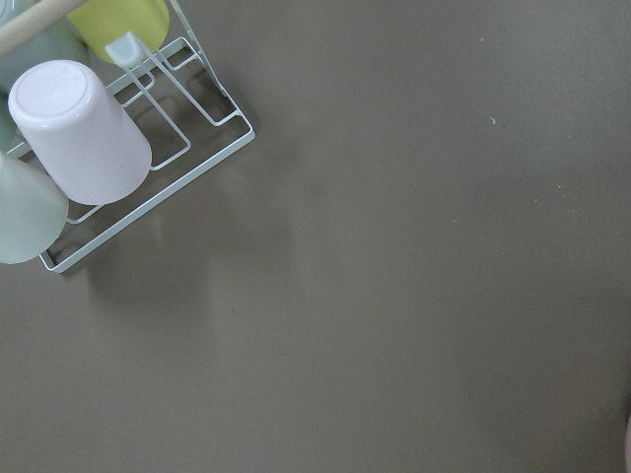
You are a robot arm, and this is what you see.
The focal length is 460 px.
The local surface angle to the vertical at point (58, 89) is 82 deg.
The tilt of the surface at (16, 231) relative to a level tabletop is 74 deg.
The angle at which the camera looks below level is 76 deg.
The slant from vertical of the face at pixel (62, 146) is 19 deg.
